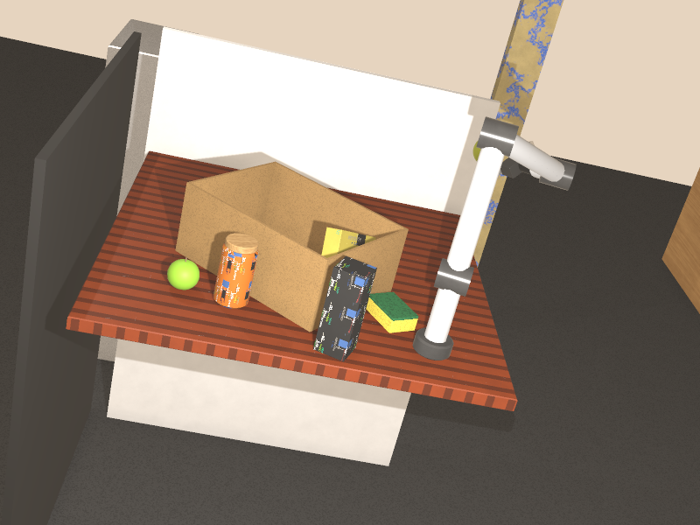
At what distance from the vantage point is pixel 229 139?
2670mm

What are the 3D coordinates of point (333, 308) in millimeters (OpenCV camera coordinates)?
(-32, 90, 1899)

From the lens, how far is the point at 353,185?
273.7cm

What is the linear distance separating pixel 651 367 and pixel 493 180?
2616 millimetres

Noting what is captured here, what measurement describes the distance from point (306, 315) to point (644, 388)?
2.468m

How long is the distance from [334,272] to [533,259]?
10.733 ft

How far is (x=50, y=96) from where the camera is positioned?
18.014 ft

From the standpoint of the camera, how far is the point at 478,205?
1.913 m

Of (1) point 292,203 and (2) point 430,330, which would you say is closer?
(2) point 430,330

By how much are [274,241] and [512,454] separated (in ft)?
5.664

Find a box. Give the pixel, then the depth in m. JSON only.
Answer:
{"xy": [344, 308], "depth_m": 1.891}

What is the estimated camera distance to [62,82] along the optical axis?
574.4 cm

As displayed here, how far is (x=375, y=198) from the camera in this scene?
2.752 metres

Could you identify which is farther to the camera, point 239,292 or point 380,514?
point 380,514

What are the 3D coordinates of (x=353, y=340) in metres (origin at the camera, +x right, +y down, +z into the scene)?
(0.006, 0.157, 1.944)

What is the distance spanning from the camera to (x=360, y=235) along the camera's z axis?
2108mm

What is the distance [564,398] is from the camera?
3823 mm

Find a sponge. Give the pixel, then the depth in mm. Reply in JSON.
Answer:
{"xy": [391, 312], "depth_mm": 2084}

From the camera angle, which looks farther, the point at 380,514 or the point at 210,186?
the point at 380,514
